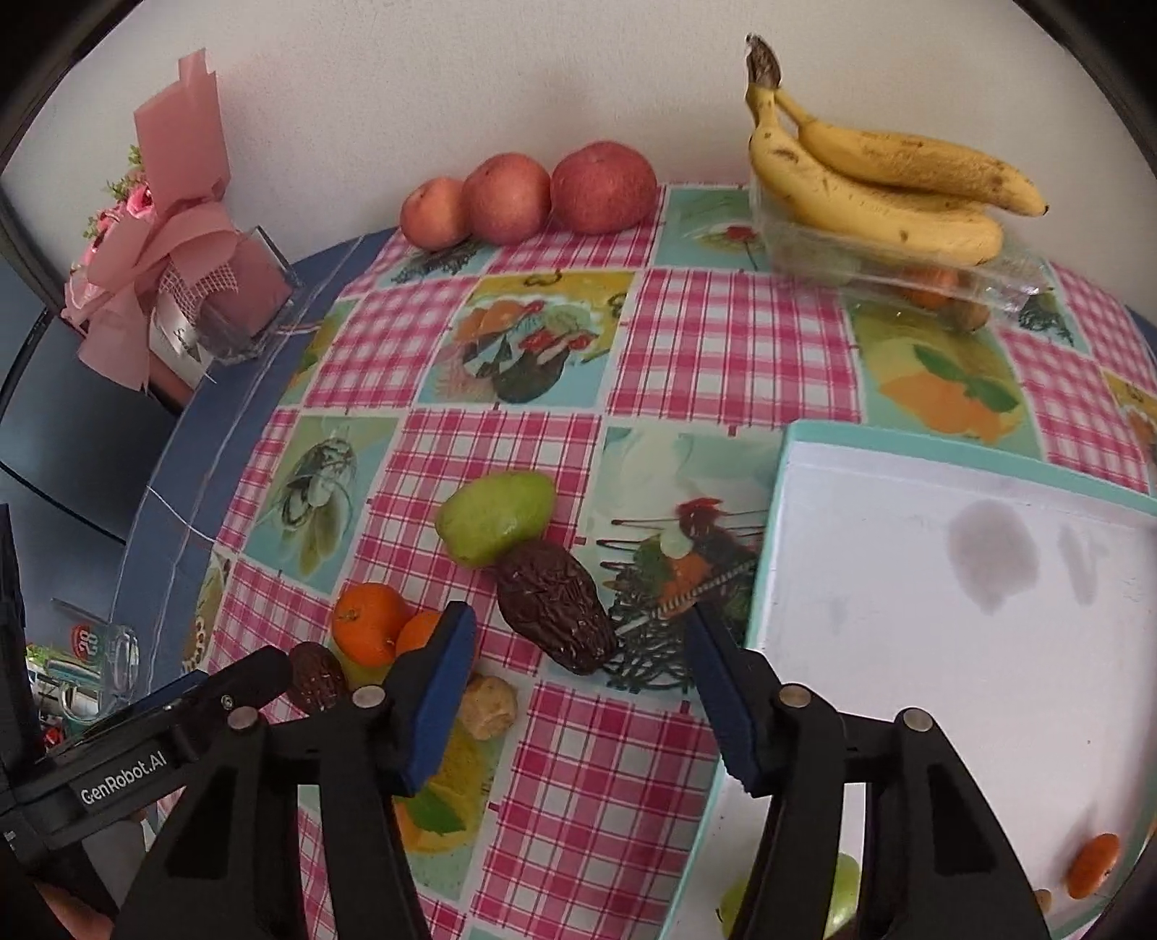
Input: In the picture, is the small orange @ (371, 614) further left or further right than the dark brown fruit @ (548, 599)?
Output: left
Input: Is the dark brown fruit @ (548, 599) too broad to fit between fingers with a 3 inches opening?
Output: No.
Input: Does the green fruit @ (500, 510) measure under 1.8 inches across?
Output: Yes.
